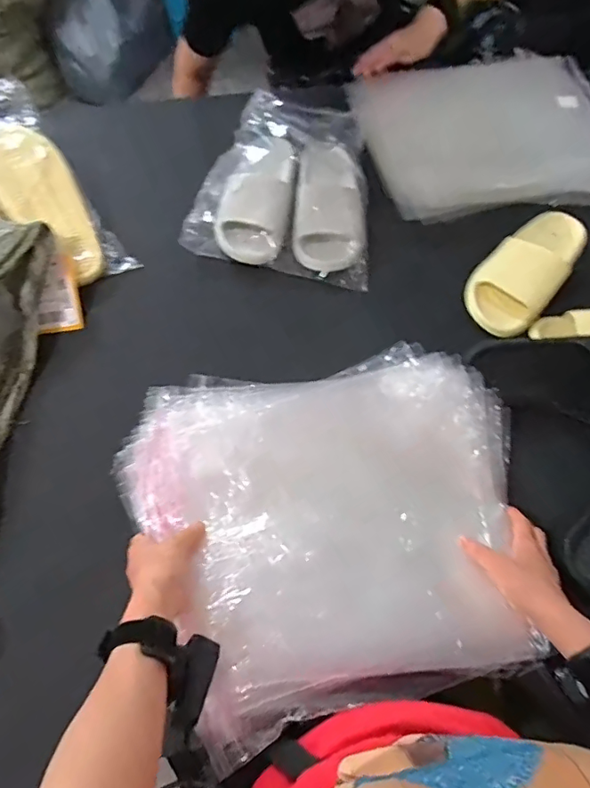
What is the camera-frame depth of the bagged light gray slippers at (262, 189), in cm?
79.7
